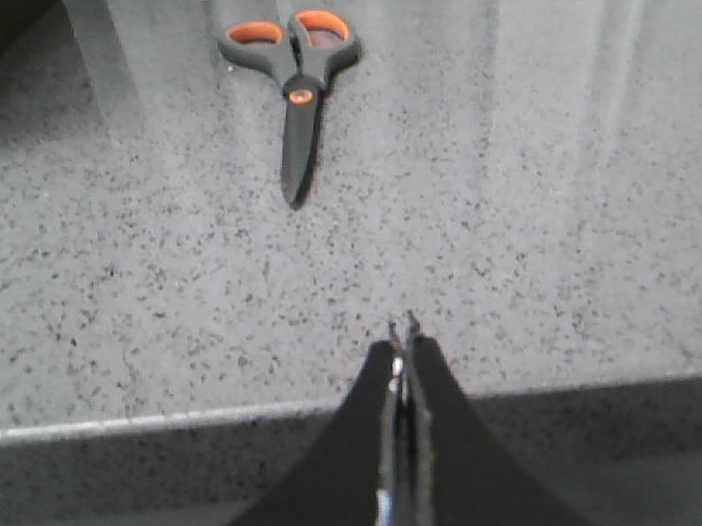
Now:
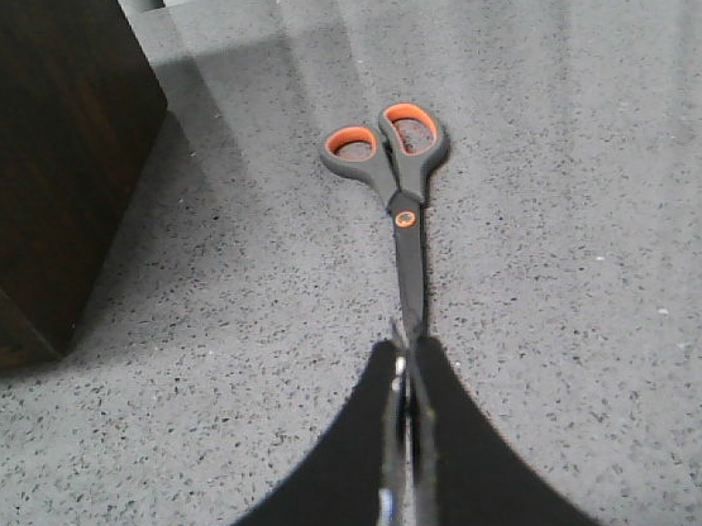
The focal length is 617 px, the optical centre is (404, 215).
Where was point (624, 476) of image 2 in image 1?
[501, 321]
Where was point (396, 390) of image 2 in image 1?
on the gripper
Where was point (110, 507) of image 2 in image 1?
out of view
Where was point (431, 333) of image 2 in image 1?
[311, 195]
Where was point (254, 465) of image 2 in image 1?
[70, 296]
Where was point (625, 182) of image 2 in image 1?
[535, 95]
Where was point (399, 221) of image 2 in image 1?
[293, 97]
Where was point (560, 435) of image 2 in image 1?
[437, 285]
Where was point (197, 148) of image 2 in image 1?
[81, 30]
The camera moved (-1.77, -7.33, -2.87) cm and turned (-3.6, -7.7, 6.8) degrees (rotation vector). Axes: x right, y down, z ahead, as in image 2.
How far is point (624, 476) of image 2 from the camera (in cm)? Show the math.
Same point in image 1: (501, 321)
Lens distortion: small
With the camera's turn undone = (501, 321) rotated by (3.6, 7.7, -6.8) degrees = (597, 267)
Parallax in y = 267 - 476 = -209 px
Pixels from centre = 267 - 215 = 52 px
Depth = (focal length * move down - pixels from centre * move ahead) / parallax = (617 * (-7.33) - 52 * (-2.87)) / (-209) = (-4522.61 - (-149.24)) / (-209) = -4373.37 / (-209) = 20.9 cm
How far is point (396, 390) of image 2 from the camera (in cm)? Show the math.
Same point in image 1: it moves with the camera, so can't triangulate
Depth by eye: about 9.2 cm
